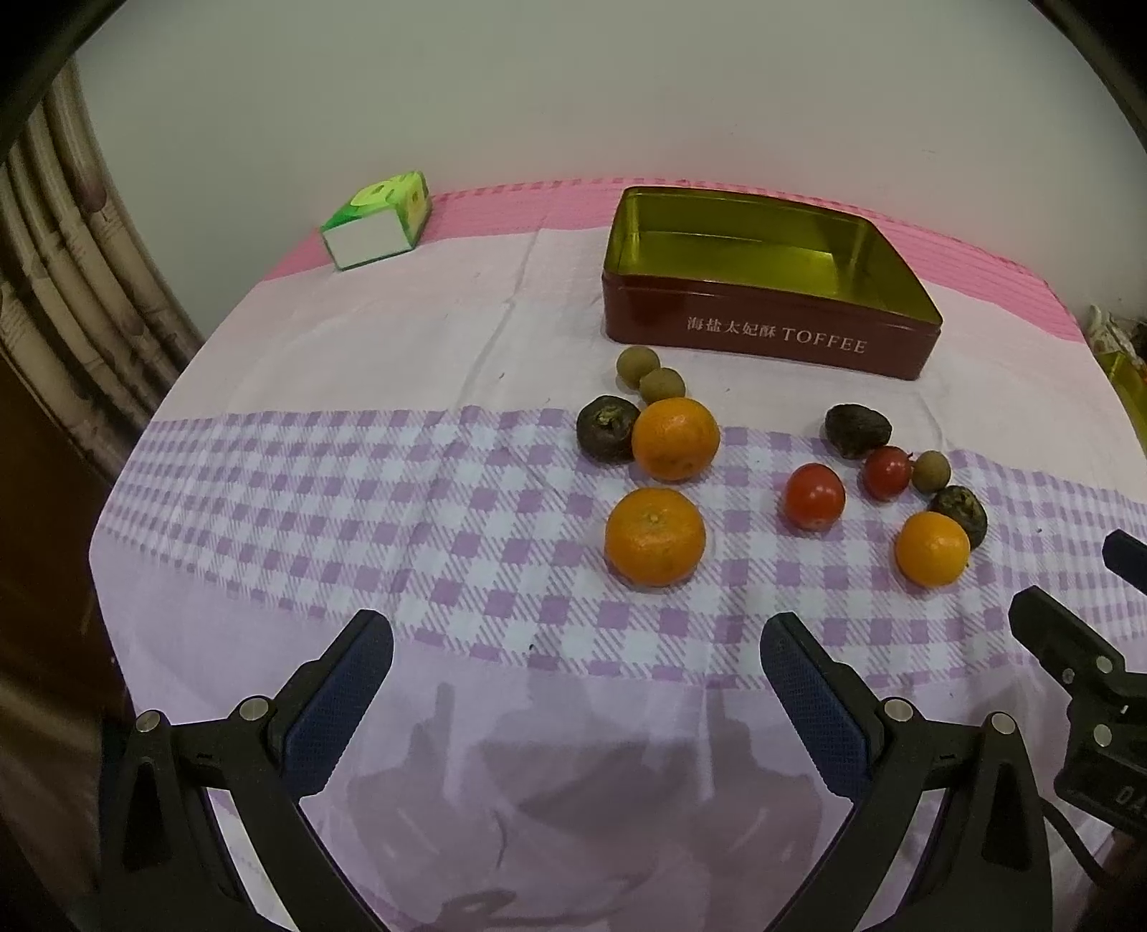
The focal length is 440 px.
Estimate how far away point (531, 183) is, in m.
0.477
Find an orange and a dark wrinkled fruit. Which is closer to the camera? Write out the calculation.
Orange: pixel (654, 532), depth ≈ 18.1 cm
Dark wrinkled fruit: pixel (607, 419), depth ≈ 22.5 cm
Depths: 18.1 < 22.5
Closer to the camera: orange
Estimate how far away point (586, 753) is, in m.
0.161
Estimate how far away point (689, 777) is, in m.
0.150
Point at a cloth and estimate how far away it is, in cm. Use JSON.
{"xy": [571, 748], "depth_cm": 16.3}
